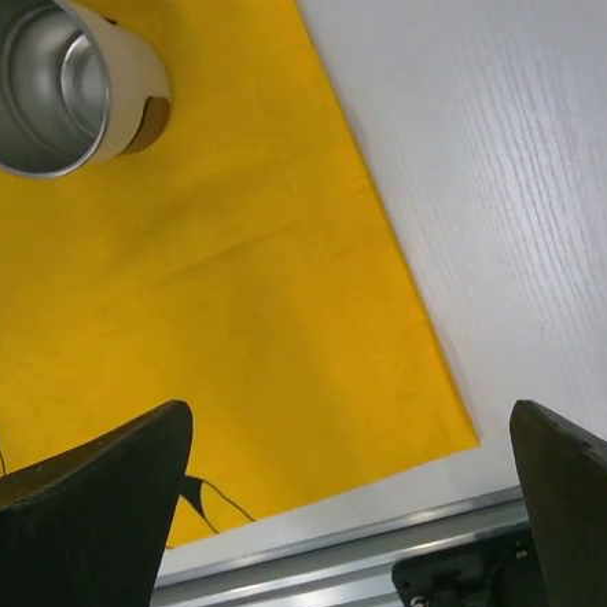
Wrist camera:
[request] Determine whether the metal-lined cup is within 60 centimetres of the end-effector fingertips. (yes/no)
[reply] yes
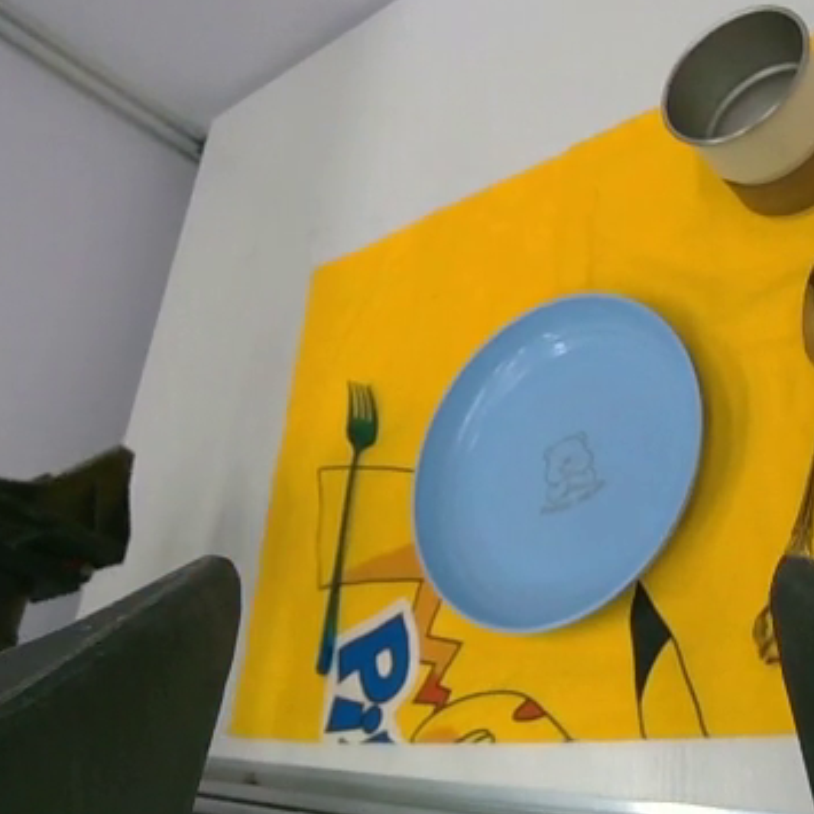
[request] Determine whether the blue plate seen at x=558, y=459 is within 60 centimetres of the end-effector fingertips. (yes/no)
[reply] yes
